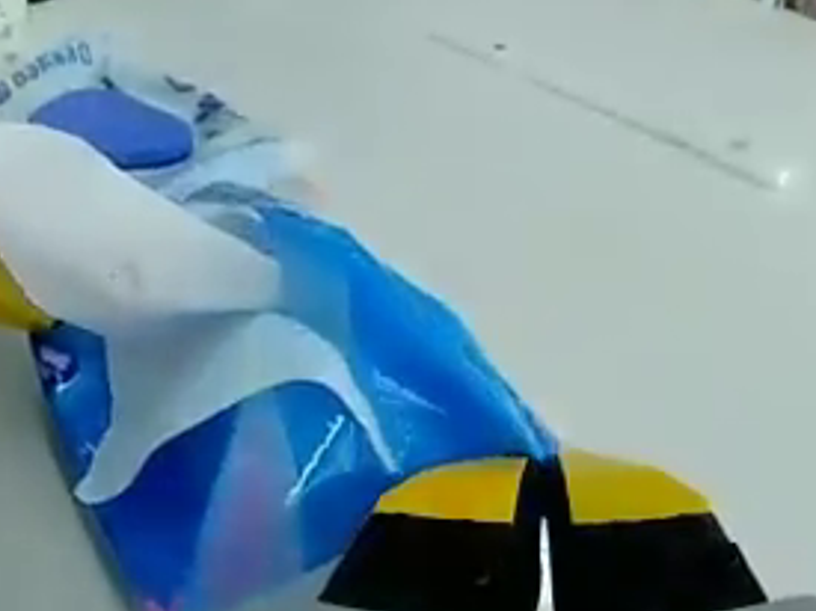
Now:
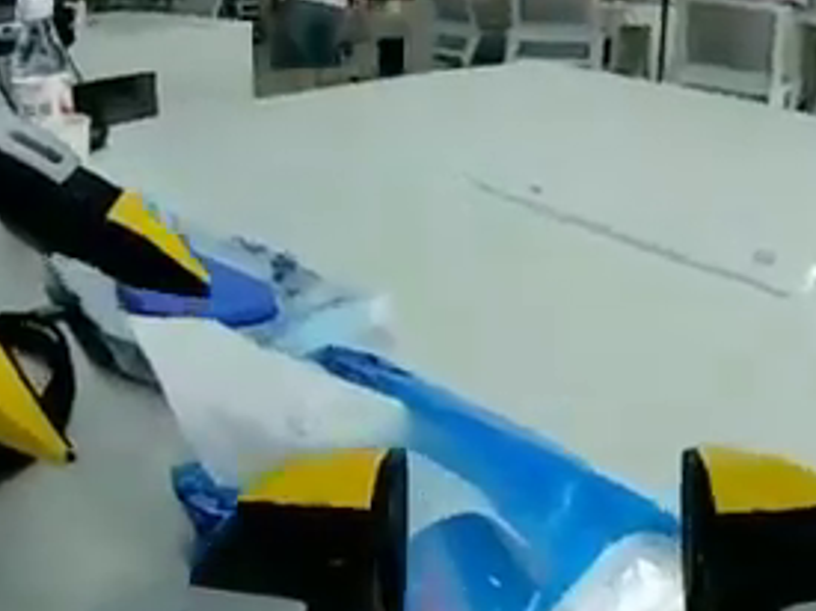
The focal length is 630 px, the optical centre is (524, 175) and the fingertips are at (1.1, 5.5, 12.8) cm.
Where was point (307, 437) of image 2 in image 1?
[143, 290]
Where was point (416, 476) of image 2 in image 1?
[265, 336]
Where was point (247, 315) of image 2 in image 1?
[159, 155]
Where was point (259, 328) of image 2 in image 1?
[166, 170]
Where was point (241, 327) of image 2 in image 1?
[143, 168]
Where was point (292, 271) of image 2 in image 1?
[216, 112]
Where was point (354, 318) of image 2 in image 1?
[268, 163]
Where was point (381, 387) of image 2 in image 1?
[264, 241]
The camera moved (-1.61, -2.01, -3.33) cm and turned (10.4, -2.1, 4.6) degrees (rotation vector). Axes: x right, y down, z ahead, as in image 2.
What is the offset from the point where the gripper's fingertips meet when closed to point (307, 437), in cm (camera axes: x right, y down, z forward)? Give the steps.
Same point in image 1: (143, 290)
Lens distortion: too large to triangulate
Estimated depth: about 14.1 cm
Right of the camera: about -5.4 cm
Down from the camera: about 6.6 cm
Offset = (right, down, depth) - fingertips = (-5.4, 6.6, 14.1) - (1.1, 5.5, 12.8) = (-6.5, 1.1, 1.3) cm
Between the fingers? no
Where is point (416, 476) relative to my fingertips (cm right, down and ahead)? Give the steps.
Same point in image 1: (265, 336)
Lens distortion: noticeable, but triangulation still works here
Without the rotation = (265, 336) rotated by (-10.4, 2.1, -4.6) degrees = (294, 483)
Parallax in x = 294 - 416 = -122 px
Pixels from centre = 294 - 524 = -230 px
Depth = (focal length * move right - pixels from centre * move ahead) / parallax = (630 * (-1.61) - (-230) * (-3.33)) / (-122) = (-1014.3 - 765.9) / (-122) = -1780.2 / (-122) = 14.6 cm
Right of the camera: about -2.7 cm
Down from the camera: about 7.7 cm
Offset = (right, down, depth) - fingertips = (-2.7, 7.7, 14.6) - (1.1, 5.5, 12.8) = (-3.8, 2.2, 1.8) cm
Between the fingers? no
